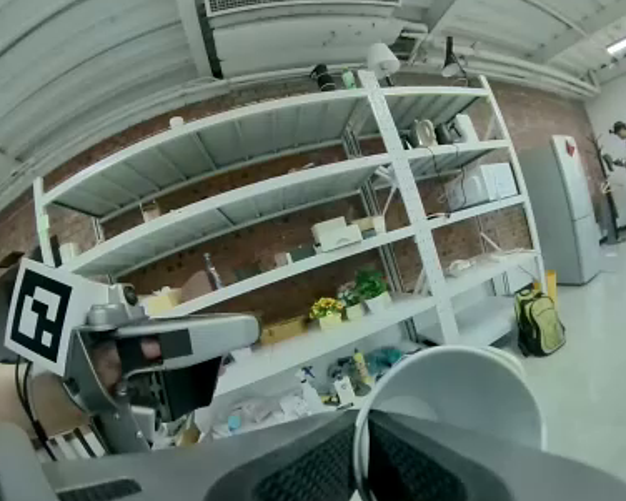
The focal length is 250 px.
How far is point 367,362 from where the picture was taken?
1.517 m

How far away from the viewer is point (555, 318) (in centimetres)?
107.7

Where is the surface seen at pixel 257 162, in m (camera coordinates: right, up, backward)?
(-0.413, 0.643, -1.848)

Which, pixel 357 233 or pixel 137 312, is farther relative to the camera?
pixel 357 233

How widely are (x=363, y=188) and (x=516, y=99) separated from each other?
254.9 centimetres

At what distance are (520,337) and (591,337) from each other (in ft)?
1.671

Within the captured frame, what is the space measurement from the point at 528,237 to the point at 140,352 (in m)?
3.145

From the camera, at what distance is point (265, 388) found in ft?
5.511

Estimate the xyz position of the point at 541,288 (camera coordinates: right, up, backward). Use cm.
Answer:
(169.5, -23.3, -138.4)

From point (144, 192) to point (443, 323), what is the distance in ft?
7.035

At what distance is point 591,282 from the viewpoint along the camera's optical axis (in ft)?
4.967

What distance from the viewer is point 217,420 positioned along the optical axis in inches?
57.07

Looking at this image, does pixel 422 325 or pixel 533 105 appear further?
pixel 533 105

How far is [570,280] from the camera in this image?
1.666 meters

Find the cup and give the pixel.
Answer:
(471,385)

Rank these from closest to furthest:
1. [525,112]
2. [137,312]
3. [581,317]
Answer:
[137,312]
[581,317]
[525,112]

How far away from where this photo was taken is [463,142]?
1434mm

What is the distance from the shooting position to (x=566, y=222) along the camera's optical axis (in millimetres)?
1633
